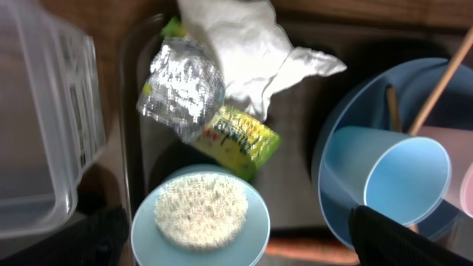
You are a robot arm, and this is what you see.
If the white tissue and the silver wrapper swapped places, which way would the white tissue have to move across the image, left or right?
left
Using the usual image convention with the origin at the top-left corner, which has a greater row index: the light blue cup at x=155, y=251 or the white tissue?
the light blue cup
Sweeping the silver wrapper away from the white tissue means moving it which way in the image, left or right?
left
